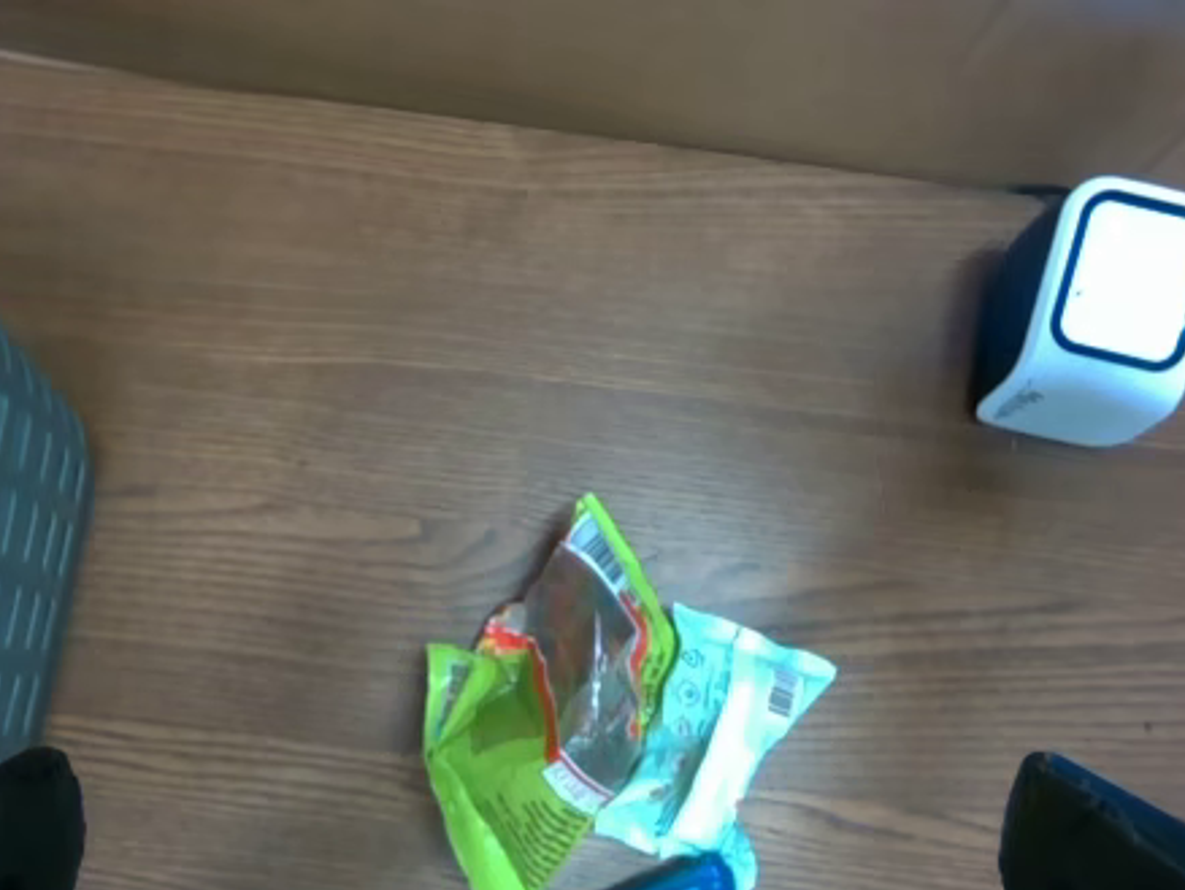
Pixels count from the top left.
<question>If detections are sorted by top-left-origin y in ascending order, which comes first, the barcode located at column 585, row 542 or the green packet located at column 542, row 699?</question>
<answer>The barcode</answer>
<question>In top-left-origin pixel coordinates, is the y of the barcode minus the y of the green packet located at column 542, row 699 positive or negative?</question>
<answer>Negative</answer>
